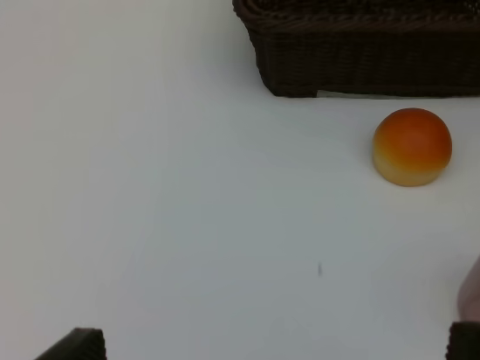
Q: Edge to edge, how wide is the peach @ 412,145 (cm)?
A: approximately 6.5cm
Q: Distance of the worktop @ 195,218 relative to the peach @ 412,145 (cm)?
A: approximately 19.0cm
